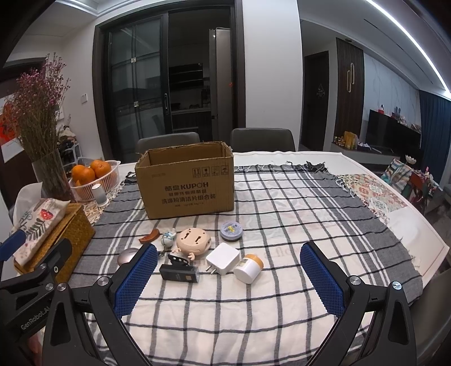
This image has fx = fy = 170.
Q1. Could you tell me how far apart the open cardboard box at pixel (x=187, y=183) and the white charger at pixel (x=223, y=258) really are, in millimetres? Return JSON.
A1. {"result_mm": 184}

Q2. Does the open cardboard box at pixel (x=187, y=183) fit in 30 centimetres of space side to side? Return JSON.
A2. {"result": true}

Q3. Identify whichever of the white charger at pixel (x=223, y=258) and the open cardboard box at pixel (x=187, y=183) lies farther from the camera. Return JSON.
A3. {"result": "open cardboard box"}

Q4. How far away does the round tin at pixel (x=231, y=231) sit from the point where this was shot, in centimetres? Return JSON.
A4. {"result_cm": 36.9}

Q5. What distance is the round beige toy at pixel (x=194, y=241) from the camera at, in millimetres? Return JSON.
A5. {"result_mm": 324}

